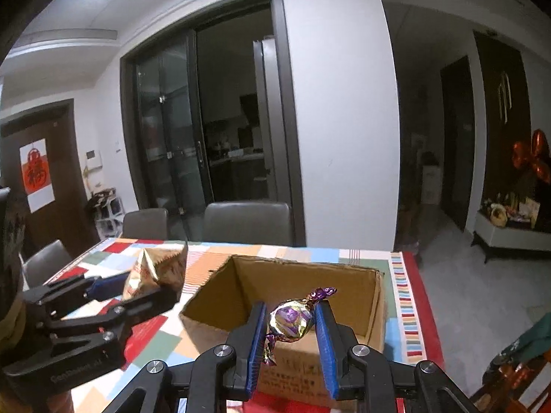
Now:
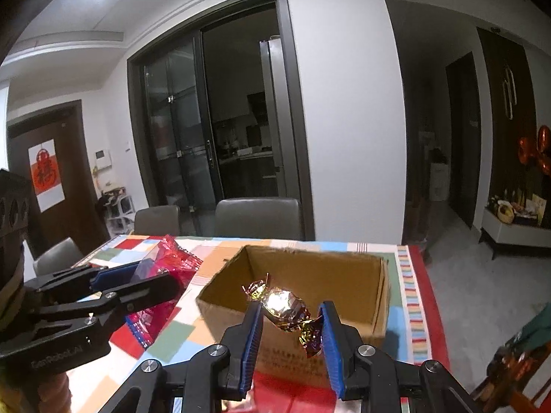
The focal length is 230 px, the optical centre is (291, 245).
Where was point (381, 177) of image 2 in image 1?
[373, 180]
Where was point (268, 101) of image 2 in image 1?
[260, 103]
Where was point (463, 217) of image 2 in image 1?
[455, 220]
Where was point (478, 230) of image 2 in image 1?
[471, 233]
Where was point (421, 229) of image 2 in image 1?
[412, 233]
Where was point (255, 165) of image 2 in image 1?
[246, 167]
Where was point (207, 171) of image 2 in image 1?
[197, 172]
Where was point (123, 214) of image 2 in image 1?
[113, 215]
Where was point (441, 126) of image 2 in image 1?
[434, 129]
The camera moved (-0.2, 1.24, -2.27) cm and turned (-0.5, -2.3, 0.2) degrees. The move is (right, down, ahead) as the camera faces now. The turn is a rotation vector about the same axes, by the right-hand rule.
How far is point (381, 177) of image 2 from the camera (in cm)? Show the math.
Same point in image 1: (373, 180)
Lens distortion: too large to triangulate
Depth by eye ≈ 125.3 cm
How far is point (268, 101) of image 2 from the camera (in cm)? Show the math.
Same point in image 1: (260, 103)
Lens distortion: too large to triangulate
Depth by eye ≈ 143.5 cm
